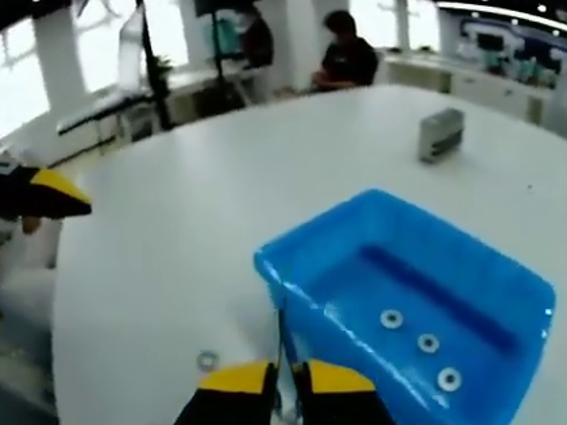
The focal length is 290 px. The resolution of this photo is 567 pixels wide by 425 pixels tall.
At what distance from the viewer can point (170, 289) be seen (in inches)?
8.78

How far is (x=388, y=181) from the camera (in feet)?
1.141

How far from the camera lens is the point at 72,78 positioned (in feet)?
8.831

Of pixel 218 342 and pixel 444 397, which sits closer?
pixel 444 397

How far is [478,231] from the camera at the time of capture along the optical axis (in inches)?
9.82

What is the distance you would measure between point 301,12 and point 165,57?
6.058ft

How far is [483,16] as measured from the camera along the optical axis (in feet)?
12.210

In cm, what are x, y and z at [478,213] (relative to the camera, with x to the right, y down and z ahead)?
(22.5, 0.0, 27.5)

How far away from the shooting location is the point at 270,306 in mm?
203

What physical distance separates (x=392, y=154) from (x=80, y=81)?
4.049m

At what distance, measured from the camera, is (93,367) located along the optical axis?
0.506ft

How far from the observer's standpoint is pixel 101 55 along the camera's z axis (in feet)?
9.156

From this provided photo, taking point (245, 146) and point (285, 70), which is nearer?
point (245, 146)

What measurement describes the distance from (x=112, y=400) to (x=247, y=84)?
7.579 feet

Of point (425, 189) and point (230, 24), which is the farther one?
point (230, 24)

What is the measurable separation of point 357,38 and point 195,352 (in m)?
2.065

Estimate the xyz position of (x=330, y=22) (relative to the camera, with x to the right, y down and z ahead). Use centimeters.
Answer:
(30.6, -127.0, 158.1)
